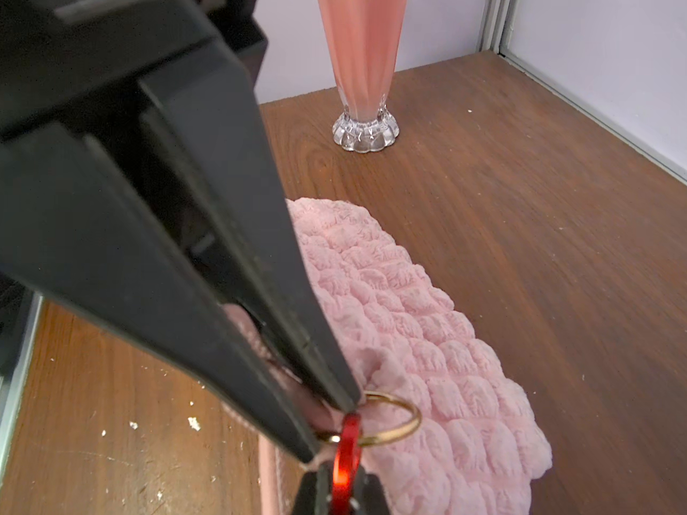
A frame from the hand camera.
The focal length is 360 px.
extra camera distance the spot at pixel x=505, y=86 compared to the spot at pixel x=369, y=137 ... 13.5 cm
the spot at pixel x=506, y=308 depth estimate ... 35.0 cm
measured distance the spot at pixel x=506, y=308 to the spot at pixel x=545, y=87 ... 47.4 cm
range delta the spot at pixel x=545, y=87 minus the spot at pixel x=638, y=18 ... 16.4 cm
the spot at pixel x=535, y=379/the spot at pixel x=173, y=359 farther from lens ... The spot at pixel x=535, y=379
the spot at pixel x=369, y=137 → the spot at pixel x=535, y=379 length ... 36.0 cm
